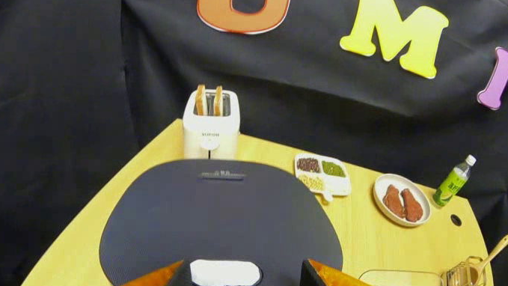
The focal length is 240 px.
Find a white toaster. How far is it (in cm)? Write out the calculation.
Position in the image: (211, 132)
Endpoints: (182, 124), (239, 124)
Size in pixels = 239 - 182 = 57 px
True size: about 10.8 cm
Distance = focal length * true size / size in pixels = 240 * 10.8 / 57 = 45.5 cm
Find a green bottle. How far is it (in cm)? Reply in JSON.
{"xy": [453, 183], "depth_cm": 47.9}
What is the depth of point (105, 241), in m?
0.16
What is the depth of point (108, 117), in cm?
68.6
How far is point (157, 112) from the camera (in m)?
0.79
